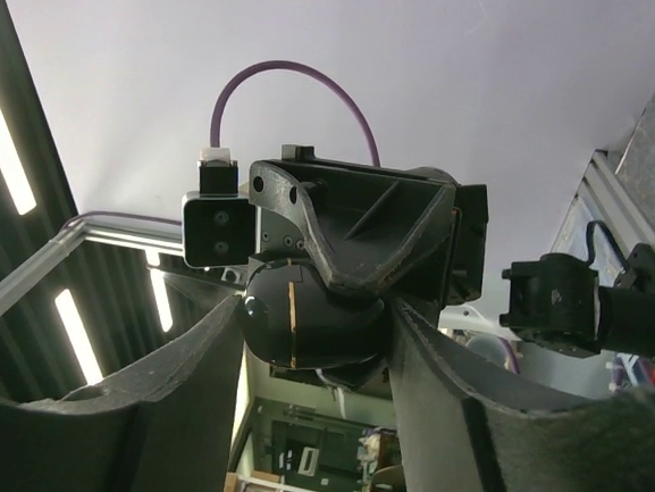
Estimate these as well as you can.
Along the camera's viewing axis, pixel (x=7, y=119) is 217.3 centimetres out.
From the viewpoint of this photo, pixel (x=158, y=417) is 6.5 centimetres away.
From the viewpoint of this photo, pixel (x=72, y=347) is 291.6 centimetres away.
The depth of pixel (x=393, y=165) is 73.0 centimetres.
Between pixel (x=283, y=249) and pixel (x=53, y=359), the more distant from the lens is pixel (x=53, y=359).
